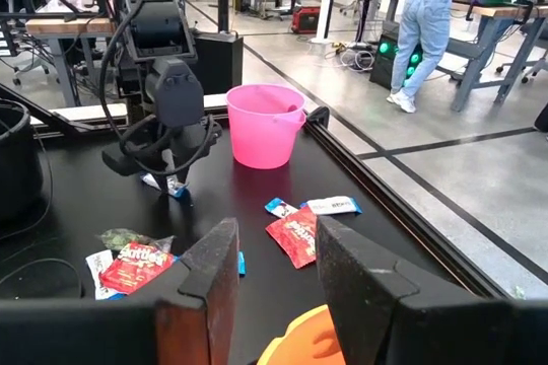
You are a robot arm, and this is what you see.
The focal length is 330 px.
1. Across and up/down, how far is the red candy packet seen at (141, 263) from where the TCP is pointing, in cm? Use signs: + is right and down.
[-13, 17]
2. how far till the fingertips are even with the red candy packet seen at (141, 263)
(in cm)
23
